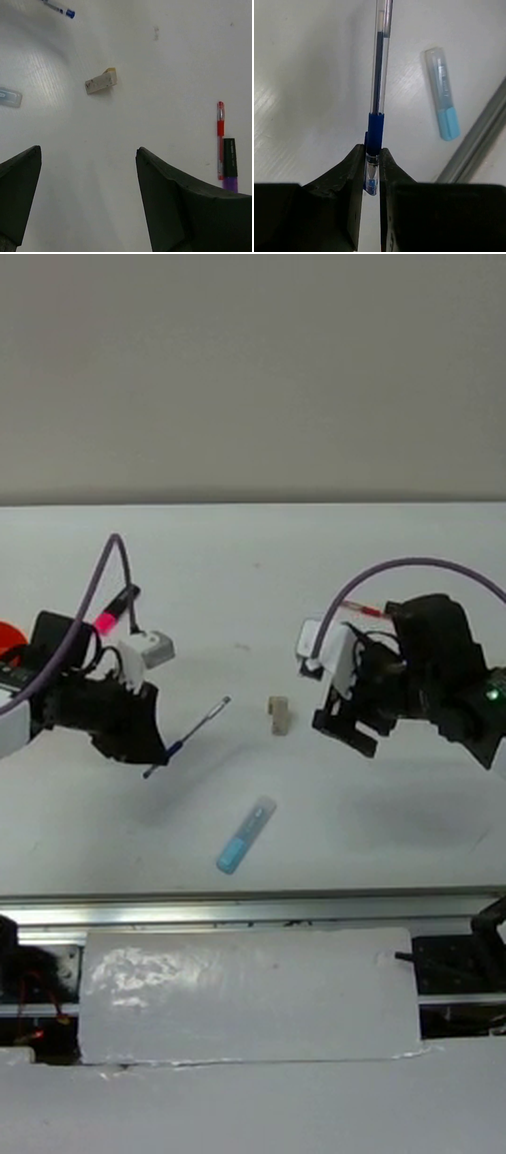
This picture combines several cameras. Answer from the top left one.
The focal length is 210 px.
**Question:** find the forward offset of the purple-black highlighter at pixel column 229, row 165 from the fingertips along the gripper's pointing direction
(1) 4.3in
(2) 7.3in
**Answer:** 1

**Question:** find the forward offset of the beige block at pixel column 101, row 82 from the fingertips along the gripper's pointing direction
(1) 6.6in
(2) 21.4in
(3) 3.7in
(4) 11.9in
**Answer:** 1

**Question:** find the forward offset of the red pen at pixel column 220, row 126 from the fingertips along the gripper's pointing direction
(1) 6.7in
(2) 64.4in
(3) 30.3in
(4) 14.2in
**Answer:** 1

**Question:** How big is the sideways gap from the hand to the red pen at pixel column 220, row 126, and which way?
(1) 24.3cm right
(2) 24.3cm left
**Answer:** 1

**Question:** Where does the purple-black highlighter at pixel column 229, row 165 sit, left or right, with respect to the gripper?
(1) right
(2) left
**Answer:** 1

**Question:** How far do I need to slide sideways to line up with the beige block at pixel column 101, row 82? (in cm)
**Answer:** 1.2cm right.

